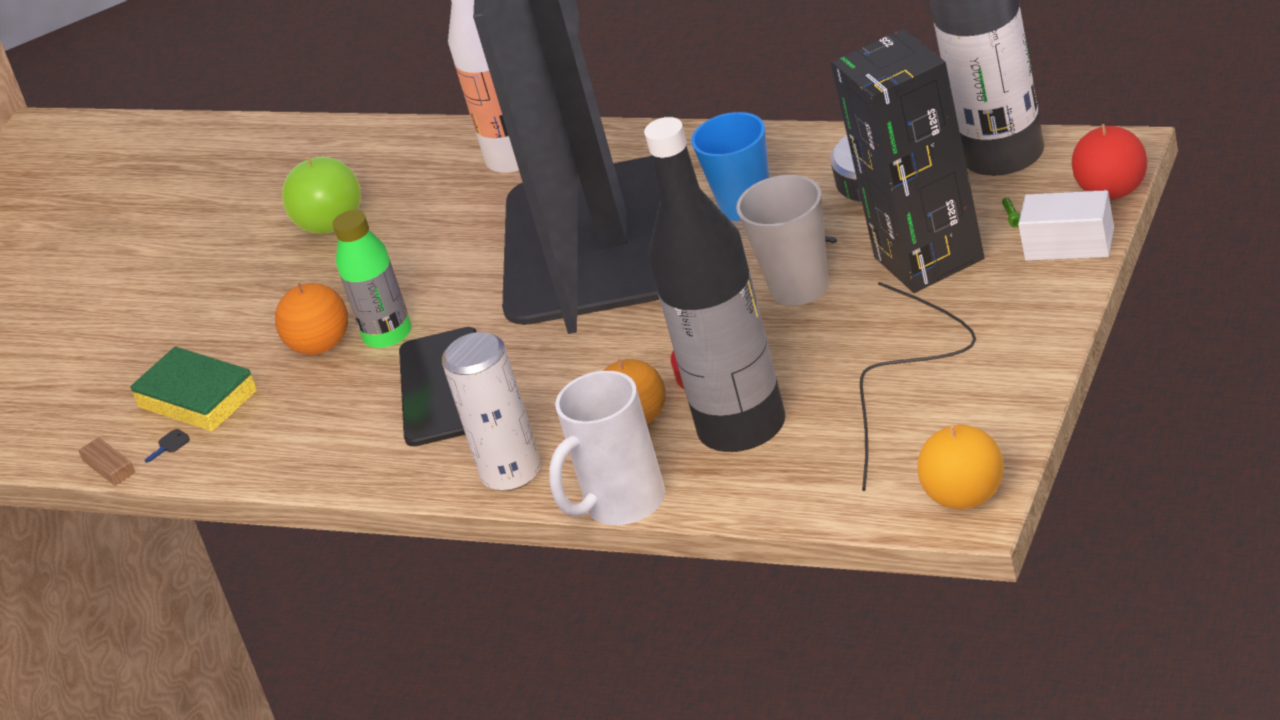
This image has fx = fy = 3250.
- Is the spot at pixel 1181,73 at a shallower depth than the bottle at 370,282?
A) Yes B) No
- B)
- Would you say the block at 106,461 sits under 100 centimeters away from the camera?
A) Yes B) No
- B)
- So how far away from us is the key at 170,443 in this picture?
A) 161 centimeters B) 512 centimeters C) 287 centimeters
- C)
- Camera distance of the spot at pixel 79,100?
A) 525 centimeters B) 286 centimeters
- A)
- closest to cam between the spot at pixel 396,493 and the spot at pixel 4,154?
A) the spot at pixel 396,493 B) the spot at pixel 4,154
- A)
- Depth to the spot at pixel 126,469, please.
A) 599 centimeters B) 64 centimeters C) 284 centimeters D) 135 centimeters
- C)
